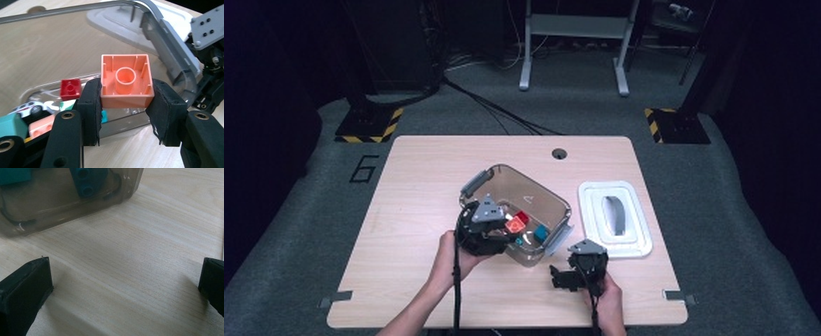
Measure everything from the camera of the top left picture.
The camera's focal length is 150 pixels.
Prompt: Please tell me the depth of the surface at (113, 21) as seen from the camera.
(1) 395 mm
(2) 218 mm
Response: 2

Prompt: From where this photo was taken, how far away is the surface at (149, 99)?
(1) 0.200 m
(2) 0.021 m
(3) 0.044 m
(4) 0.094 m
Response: 4

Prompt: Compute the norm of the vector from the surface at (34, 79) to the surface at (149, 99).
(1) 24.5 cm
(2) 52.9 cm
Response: 1

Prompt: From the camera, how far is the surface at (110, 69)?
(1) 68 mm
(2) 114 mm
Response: 2

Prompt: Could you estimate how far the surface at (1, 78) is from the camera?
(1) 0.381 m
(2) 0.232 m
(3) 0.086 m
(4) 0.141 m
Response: 2

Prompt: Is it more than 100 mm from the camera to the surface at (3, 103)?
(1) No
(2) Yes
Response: 2

